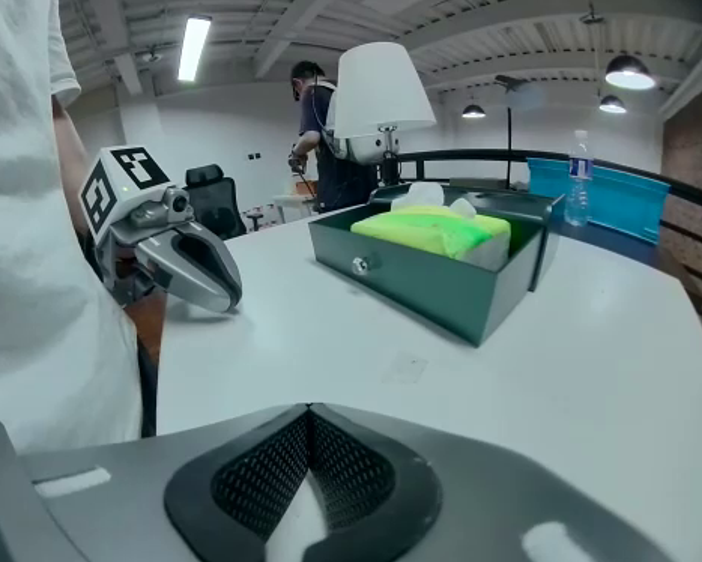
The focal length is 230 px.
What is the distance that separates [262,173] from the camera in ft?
11.14

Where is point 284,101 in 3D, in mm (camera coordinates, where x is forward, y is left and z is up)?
(3258, 1006, 3129)

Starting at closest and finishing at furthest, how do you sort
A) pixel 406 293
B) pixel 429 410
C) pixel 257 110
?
pixel 429 410
pixel 406 293
pixel 257 110

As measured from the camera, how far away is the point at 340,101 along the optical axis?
399 mm

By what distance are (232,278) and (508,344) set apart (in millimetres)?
258

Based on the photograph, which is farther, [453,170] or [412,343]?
[453,170]

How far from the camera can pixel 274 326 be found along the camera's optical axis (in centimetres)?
19.9

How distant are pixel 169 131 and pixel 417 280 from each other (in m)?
4.12

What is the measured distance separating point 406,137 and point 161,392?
520.9 centimetres

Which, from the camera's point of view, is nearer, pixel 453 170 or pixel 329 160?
pixel 329 160

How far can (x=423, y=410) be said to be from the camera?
0.12 meters

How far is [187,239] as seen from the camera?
20.0 cm

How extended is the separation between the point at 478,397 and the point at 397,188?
1.105ft

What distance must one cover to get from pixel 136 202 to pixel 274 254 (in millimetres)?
255

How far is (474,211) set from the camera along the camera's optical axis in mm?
195

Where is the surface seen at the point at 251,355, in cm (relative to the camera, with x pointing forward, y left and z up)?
(16.5, 7.9, -6.1)

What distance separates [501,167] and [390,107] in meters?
4.43

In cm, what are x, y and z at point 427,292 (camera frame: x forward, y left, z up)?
(18.5, -6.3, -0.9)

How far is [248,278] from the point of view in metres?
0.30

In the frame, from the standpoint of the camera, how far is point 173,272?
152 mm

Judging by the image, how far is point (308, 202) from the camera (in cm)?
140.3

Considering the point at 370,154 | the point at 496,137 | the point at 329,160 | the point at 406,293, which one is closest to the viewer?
the point at 406,293
